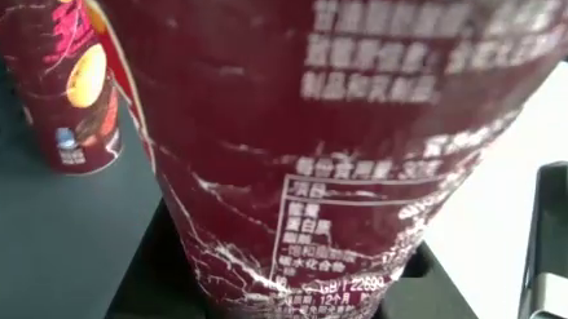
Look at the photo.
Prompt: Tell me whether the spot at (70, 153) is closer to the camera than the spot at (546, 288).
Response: yes

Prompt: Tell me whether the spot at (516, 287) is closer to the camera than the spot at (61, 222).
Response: no

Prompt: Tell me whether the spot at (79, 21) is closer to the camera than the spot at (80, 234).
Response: yes

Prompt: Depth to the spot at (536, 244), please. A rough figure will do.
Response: around 22 inches

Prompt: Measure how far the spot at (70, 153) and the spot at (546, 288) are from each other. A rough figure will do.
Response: around 20 inches

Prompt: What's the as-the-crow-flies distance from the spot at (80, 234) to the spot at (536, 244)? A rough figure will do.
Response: around 21 inches

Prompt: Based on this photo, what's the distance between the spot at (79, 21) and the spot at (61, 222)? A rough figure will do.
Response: around 6 inches

